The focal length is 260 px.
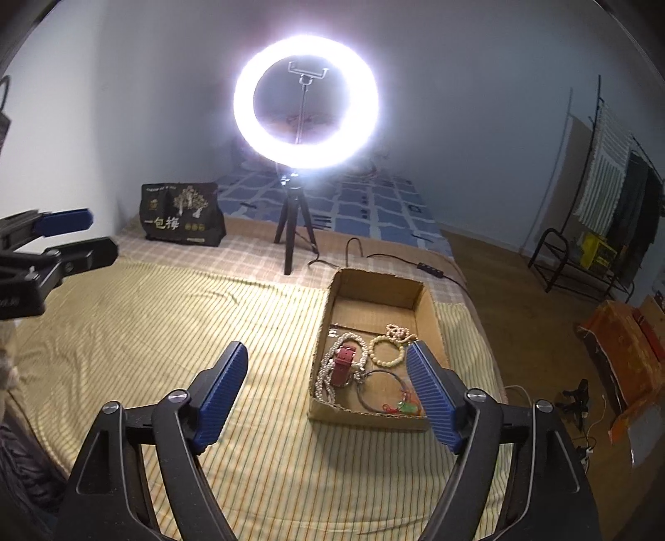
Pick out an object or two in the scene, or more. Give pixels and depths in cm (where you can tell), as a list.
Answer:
- cream bead bracelet (386, 351)
- thin dark bangle (380, 391)
- open cardboard box (428, 308): 40.6 cm
- red watch (343, 363): 29.2 cm
- striped yellow cloth (166, 324): 36.4 cm
- pearl necklace (325, 384)

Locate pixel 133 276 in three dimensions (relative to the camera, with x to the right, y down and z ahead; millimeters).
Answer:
(-414, -1, 433)

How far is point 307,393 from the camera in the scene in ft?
1.036

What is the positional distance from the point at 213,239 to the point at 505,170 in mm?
1865

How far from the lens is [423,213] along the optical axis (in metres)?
1.034

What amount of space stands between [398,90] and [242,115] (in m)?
1.367

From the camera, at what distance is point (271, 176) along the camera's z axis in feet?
3.732

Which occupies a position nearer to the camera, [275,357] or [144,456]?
[144,456]

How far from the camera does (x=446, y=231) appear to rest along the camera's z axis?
67.65 inches

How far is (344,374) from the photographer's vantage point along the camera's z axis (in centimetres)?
29.0

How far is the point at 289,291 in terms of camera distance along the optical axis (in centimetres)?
47.1

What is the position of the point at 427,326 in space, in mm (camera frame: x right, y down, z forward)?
(162, 81, 389)

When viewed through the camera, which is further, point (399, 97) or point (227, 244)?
point (399, 97)

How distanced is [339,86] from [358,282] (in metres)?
0.357

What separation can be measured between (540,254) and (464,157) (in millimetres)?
1085

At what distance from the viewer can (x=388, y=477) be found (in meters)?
0.225

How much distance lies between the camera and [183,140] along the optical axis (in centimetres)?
75.8

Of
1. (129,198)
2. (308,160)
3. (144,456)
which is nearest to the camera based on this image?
(144,456)
